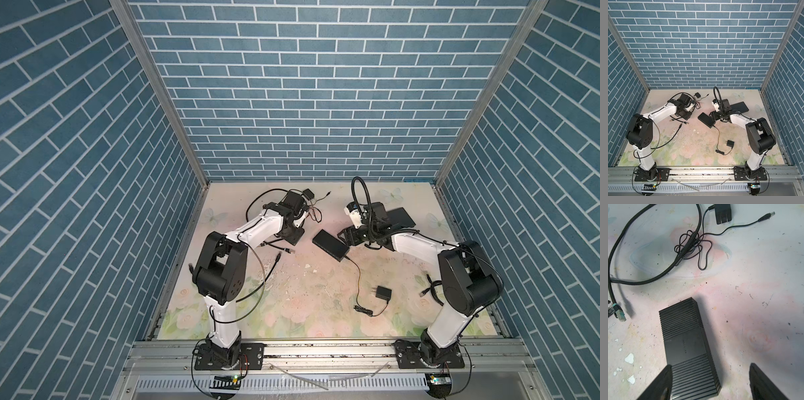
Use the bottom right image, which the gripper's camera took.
What's the distance from my viewpoint to the small power adapter seen at x=722, y=214?

approximately 24 cm

What left-right shift would put the TCP in line with the small power adapter seen at x=722, y=214?

3 cm to the right

In the wrist cam, what up/down offset separates the end effector's pointing axis from the small power adapter seen at x=722, y=214?

15 cm up

